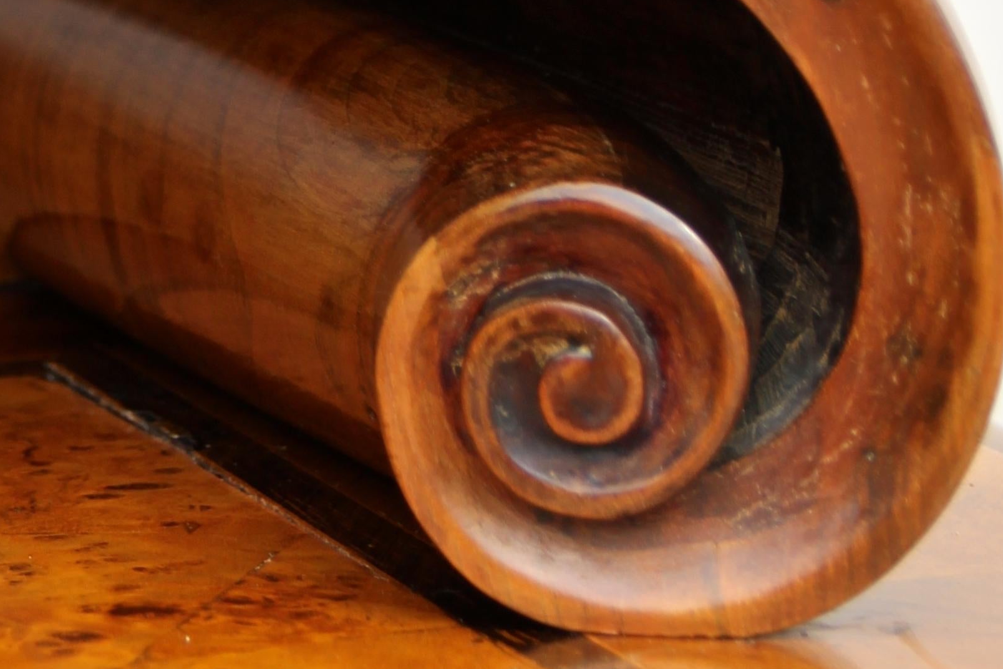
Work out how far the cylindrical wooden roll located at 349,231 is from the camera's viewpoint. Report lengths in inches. approx. 22.4 inches
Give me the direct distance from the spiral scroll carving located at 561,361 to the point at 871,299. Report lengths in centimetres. approx. 3.4 centimetres
